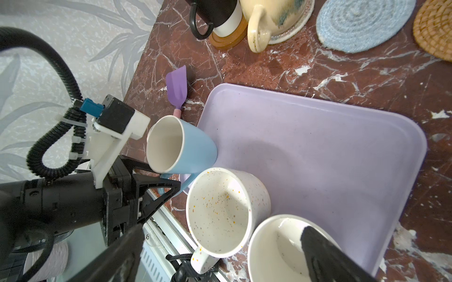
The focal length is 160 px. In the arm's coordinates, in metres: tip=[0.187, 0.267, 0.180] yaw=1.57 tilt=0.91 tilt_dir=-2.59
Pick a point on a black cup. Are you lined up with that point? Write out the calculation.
Black cup: pixel (214, 11)
Where the gripper would land, going straight down: (282, 206)
Offset right in the picture: about -0.071 m
Offset up in the picture: about 0.318 m
Picture right, in the arm's axes = (cos(yaw), sin(yaw)) = (cos(1.57), sin(1.57)) = (0.001, 1.000)
Picture up, in the arm's axes = (-sin(yaw), cos(yaw)) = (-1.000, 0.001)
Move = offset right * picture right + offset up * picture up = -0.071 * (0.001, 1.000) + 0.318 * (-1.000, 0.001) = (-0.318, -0.071) m
Goal = tip + move = (0.187, 0.267) + (-0.318, -0.071) = (-0.131, 0.196) m
Distance to move = sqrt((-0.318)^2 + (-0.071)^2) = 0.326 m
Lined up (within 0.02 m)? 0.326 >= 0.02, so no
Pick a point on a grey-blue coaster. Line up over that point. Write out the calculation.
Grey-blue coaster: pixel (357, 25)
Where the gripper would land, going straight down: (282, 206)
Offset right in the picture: about 0.123 m
Offset up in the picture: about 0.229 m
Picture right, in the arm's axes = (cos(yaw), sin(yaw)) = (cos(1.57), sin(1.57)) = (0.001, 1.000)
Picture up, in the arm's axes = (-sin(yaw), cos(yaw)) = (-1.000, 0.001)
Move = offset right * picture right + offset up * picture up = 0.123 * (0.001, 1.000) + 0.229 * (-1.000, 0.001) = (-0.229, 0.123) m
Goal = tip + move = (0.187, 0.267) + (-0.229, 0.123) = (-0.042, 0.390) m
Distance to move = sqrt((-0.229)^2 + 0.123^2) = 0.260 m
Lined up to begin with (within 0.02 m)? 0.260 >= 0.02, so no
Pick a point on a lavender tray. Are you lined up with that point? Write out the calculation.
Lavender tray: pixel (335, 158)
Where the gripper would land, going straight down: (282, 206)
Offset right in the picture: about 0.071 m
Offset up in the picture: about 0.059 m
Picture right, in the arm's axes = (cos(yaw), sin(yaw)) = (cos(1.57), sin(1.57)) = (0.001, 1.000)
Picture up, in the arm's axes = (-sin(yaw), cos(yaw)) = (-1.000, 0.001)
Move = offset right * picture right + offset up * picture up = 0.071 * (0.001, 1.000) + 0.059 * (-1.000, 0.001) = (-0.059, 0.071) m
Goal = tip + move = (0.187, 0.267) + (-0.059, 0.071) = (0.128, 0.338) m
Distance to move = sqrt((-0.059)^2 + 0.071^2) = 0.092 m
Lined up (within 0.02 m)? 0.092 >= 0.02, so no
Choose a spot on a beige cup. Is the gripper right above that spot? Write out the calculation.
Beige cup: pixel (270, 16)
Where the gripper would land, going straight down: (282, 206)
Offset right in the picture: about 0.024 m, after correcting for the viewing angle (in raw pixels, the point is left of the landing spot)
Offset up in the picture: about 0.247 m
Picture right, in the arm's axes = (cos(yaw), sin(yaw)) = (cos(1.57), sin(1.57)) = (0.001, 1.000)
Picture up, in the arm's axes = (-sin(yaw), cos(yaw)) = (-1.000, 0.001)
Move = offset right * picture right + offset up * picture up = 0.024 * (0.001, 1.000) + 0.247 * (-1.000, 0.001) = (-0.247, 0.024) m
Goal = tip + move = (0.187, 0.267) + (-0.247, 0.024) = (-0.060, 0.291) m
Distance to move = sqrt((-0.247)^2 + 0.024^2) = 0.248 m
Lined up (within 0.02 m)? 0.248 >= 0.02, so no
